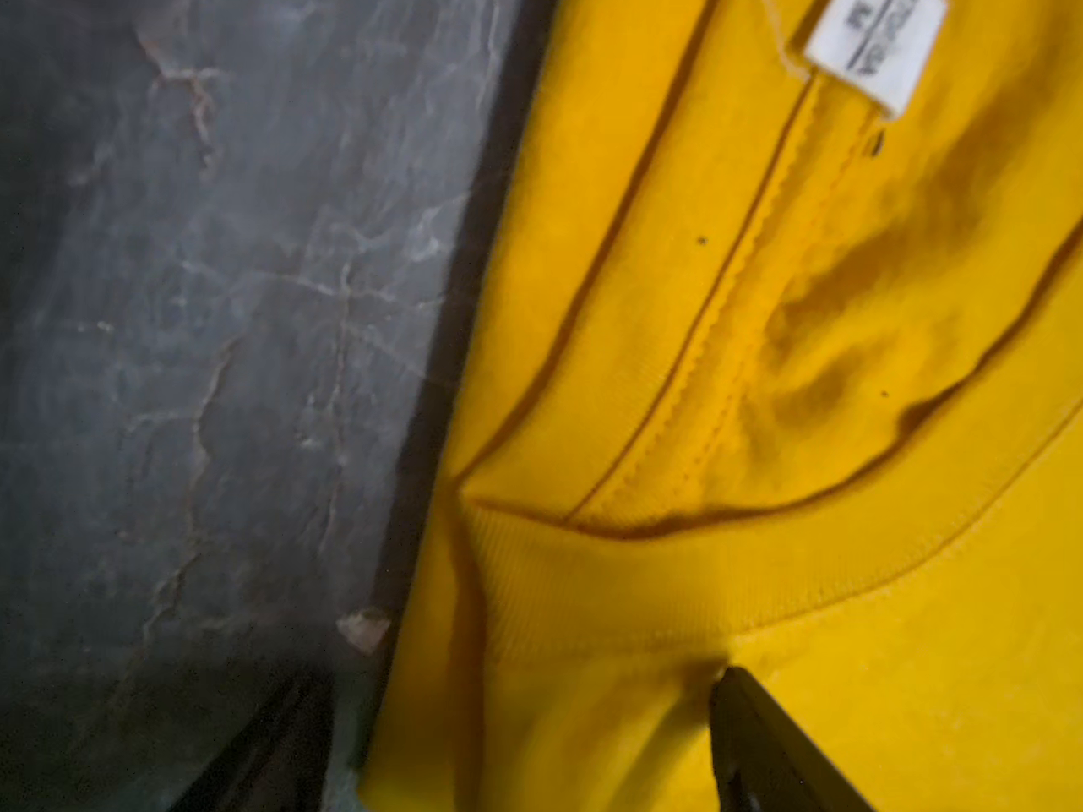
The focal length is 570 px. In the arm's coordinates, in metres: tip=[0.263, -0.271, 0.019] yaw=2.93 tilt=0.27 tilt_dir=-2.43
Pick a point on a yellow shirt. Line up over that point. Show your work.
Yellow shirt: at (892, 427)
Going straight down, the gripper lands at: (519, 696)
Error right in the image: about 0.059 m
Error up in the image: about 0.043 m
Image right, in the arm's axes = (cos(yaw), sin(yaw)) = (cos(2.93), sin(2.93)) = (-0.978, 0.210)
Image up, in the arm's axes = (-sin(yaw), cos(yaw)) = (-0.210, -0.978)
Move = error right * image right + error up * image up = 0.059 * (-0.978, 0.210) + 0.043 * (-0.210, -0.978) = (-0.067, -0.030) m
New position = tip + move = (0.263, -0.271) + (-0.067, -0.030) = (0.196, -0.301) m
Distance to move = sqrt((-0.067)^2 + (-0.030)^2) = 0.073 m
Lined up to begin with (within 0.02 m)? 0.073 >= 0.02, so no
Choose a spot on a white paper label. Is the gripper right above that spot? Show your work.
White paper label: at (875, 32)
Going straight down, the gripper lands at: (519, 696)
Error right in the image: about 0.046 m
Error up in the image: about 0.095 m
Image right, in the arm's axes = (cos(yaw), sin(yaw)) = (cos(2.93), sin(2.93)) = (-0.978, 0.210)
Image up, in the arm's axes = (-sin(yaw), cos(yaw)) = (-0.210, -0.978)
Move = error right * image right + error up * image up = 0.046 * (-0.978, 0.210) + 0.095 * (-0.210, -0.978) = (-0.065, -0.083) m
New position = tip + move = (0.263, -0.271) + (-0.065, -0.083) = (0.198, -0.354) m
Distance to move = sqrt((-0.065)^2 + (-0.083)^2) = 0.105 m
Lined up (within 0.02 m)? 0.105 >= 0.02, so no
